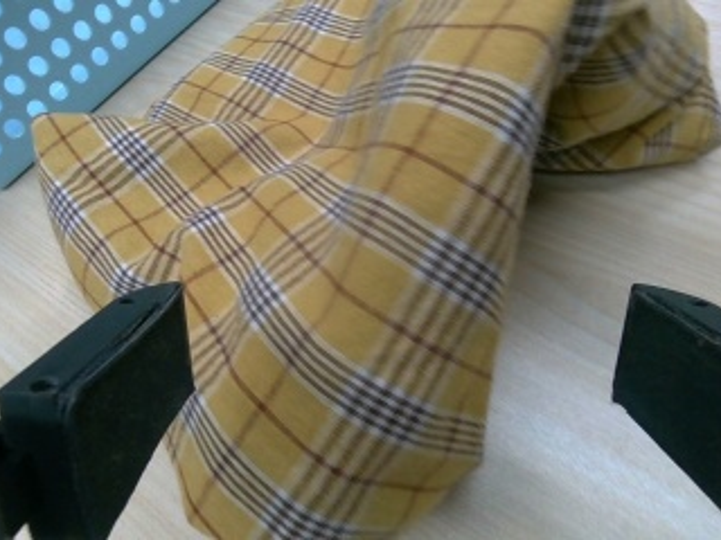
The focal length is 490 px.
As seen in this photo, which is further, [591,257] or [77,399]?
[591,257]

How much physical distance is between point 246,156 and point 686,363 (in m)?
0.140

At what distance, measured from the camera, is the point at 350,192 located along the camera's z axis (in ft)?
0.387

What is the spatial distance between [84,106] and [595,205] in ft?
0.878

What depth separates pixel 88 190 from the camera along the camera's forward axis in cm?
16.3

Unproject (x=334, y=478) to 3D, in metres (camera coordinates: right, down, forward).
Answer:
(-0.005, 0.043, 0.100)

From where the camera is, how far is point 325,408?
0.326 feet

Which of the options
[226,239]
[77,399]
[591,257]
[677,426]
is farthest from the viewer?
[591,257]

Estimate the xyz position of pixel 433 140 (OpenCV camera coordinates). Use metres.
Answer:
(0.015, -0.026, 0.099)

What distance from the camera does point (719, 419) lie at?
71 mm

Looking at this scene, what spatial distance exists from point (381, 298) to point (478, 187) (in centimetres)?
2.9

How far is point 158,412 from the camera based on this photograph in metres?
0.078

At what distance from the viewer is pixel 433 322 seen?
0.099 meters

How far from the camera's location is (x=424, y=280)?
0.098 m

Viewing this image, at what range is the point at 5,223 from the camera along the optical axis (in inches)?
9.60

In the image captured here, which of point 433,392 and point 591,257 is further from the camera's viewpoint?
point 591,257

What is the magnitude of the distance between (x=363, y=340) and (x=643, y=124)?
5.83 inches

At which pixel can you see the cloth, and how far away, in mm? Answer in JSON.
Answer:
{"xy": [352, 226], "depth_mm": 105}
